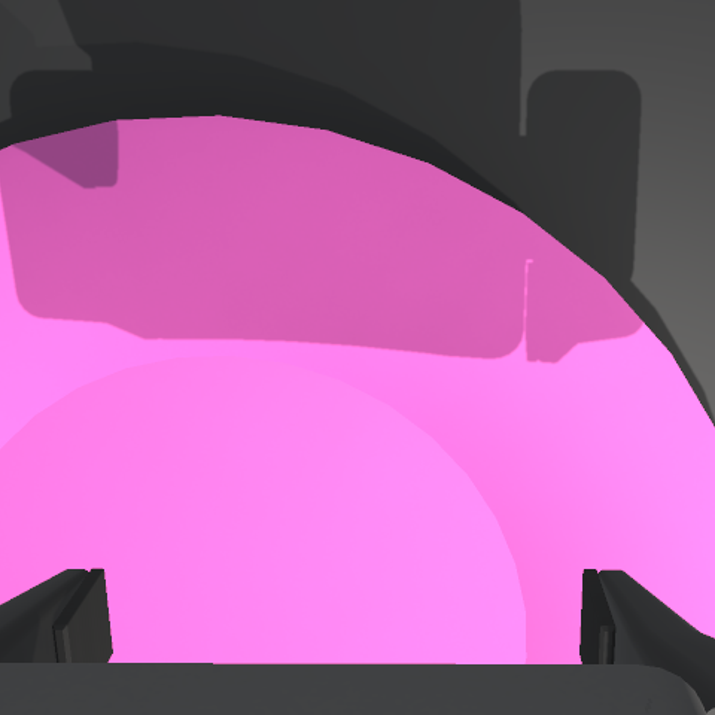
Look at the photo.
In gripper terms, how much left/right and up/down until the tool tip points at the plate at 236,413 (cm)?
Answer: 3.0cm left, 0.4cm up
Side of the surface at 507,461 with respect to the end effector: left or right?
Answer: right
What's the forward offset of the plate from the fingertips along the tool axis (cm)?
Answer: about 7.5cm
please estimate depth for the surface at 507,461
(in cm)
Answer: about 21.3cm
